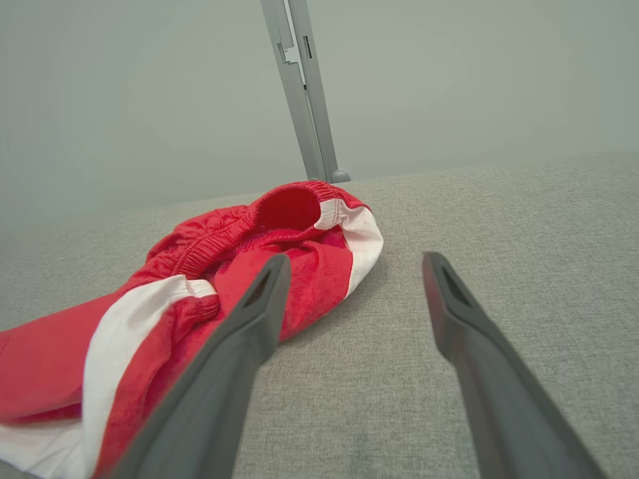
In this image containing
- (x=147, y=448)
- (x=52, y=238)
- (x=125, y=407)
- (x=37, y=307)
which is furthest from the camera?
(x=52, y=238)

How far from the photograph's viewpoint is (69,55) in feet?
2.109

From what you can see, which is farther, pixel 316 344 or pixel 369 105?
pixel 369 105

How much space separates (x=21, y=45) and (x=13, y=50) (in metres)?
0.025

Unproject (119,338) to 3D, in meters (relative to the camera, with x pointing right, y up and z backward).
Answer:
(-0.096, -0.048, -0.165)

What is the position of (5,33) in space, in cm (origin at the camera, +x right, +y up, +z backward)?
(-59.6, 39.1, -63.0)

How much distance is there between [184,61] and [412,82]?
1.393ft

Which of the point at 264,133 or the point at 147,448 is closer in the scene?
the point at 147,448

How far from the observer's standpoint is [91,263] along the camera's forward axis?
1.144ft

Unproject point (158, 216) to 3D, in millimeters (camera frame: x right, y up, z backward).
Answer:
(-198, 28, -423)

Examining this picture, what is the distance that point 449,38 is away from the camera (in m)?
0.550

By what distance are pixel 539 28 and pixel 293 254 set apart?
0.606 metres

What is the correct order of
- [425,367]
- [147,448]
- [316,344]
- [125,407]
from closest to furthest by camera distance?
[147,448]
[125,407]
[425,367]
[316,344]

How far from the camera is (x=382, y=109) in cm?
63.8

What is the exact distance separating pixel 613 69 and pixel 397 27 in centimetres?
39.3

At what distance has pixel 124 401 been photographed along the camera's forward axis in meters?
0.149

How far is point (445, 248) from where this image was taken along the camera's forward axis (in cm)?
25.4

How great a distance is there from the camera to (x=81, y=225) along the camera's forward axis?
1.476 ft

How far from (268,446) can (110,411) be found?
0.242ft

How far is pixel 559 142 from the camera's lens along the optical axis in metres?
0.618

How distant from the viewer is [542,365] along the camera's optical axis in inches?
6.51

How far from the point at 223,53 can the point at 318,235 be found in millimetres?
527

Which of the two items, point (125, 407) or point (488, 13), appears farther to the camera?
point (488, 13)
